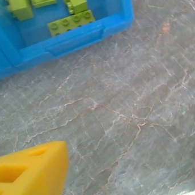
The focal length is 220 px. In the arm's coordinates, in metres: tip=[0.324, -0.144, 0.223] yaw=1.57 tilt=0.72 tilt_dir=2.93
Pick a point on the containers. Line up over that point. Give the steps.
Containers: at (64, 42)
Where the gripper would land: (105, 133)
Offset right in the picture ≈ -0.054 m
Offset up in the picture ≈ 0.105 m
Picture right, in the arm's axes = (cos(yaw), sin(yaw)) = (cos(1.57), sin(1.57)) = (0.001, 1.000)
Picture up, in the arm's axes = (-sin(yaw), cos(yaw)) = (-1.000, 0.001)
Move = offset right × picture right + offset up × picture up = -0.054 × (0.001, 1.000) + 0.105 × (-1.000, 0.001) = (-0.105, -0.054) m
Target = tip + move = (0.324, -0.144) + (-0.105, -0.054) = (0.219, -0.198) m
Length of the move = √((-0.105)² + (-0.054)²) = 0.118 m
Already lined up (within 0.02 m)? 0.118 ≥ 0.02, so no
